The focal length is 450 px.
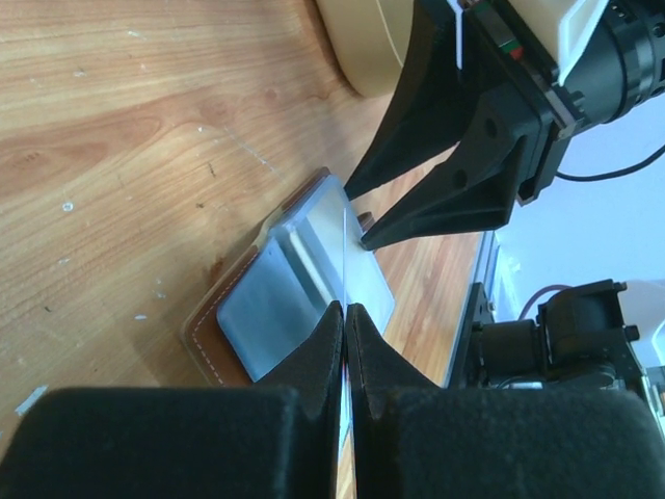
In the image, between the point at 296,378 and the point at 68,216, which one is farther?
the point at 68,216

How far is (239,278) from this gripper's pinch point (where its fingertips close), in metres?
0.051

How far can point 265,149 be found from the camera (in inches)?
8.86

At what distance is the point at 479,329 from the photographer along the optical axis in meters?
0.456

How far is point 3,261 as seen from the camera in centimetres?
11.8

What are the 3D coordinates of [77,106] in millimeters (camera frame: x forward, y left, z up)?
(144, 80, 45)

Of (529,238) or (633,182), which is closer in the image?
(633,182)

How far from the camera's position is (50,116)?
0.136 metres

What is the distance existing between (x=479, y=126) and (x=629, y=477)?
0.543ft

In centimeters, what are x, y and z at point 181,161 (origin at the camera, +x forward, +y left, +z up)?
(17.6, 5.8, 3.4)

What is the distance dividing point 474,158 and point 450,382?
10.44 inches

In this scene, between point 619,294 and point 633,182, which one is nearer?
point 619,294

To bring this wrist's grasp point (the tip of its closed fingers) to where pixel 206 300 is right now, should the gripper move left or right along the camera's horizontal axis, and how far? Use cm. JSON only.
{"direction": "left", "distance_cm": 5.2}

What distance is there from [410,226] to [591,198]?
0.529m

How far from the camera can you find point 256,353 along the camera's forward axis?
17.4cm

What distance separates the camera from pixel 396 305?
0.327 meters

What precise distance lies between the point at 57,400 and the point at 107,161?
0.434 ft

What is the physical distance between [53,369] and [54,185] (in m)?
0.052

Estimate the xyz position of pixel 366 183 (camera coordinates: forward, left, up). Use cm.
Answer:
(25.9, -2.0, 3.8)

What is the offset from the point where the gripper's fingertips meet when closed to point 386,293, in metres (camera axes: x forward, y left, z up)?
(0.129, -0.028, -0.007)

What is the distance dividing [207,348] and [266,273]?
4.1cm

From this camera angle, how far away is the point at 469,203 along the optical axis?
229 millimetres

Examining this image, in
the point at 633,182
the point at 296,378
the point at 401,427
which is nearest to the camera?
the point at 401,427

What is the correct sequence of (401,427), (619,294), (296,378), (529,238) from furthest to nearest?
(529,238), (619,294), (296,378), (401,427)

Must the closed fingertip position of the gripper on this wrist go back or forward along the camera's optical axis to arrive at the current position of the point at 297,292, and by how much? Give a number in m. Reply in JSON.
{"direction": "forward", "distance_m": 0.057}

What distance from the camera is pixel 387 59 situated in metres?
0.296

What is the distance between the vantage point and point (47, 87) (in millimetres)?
137
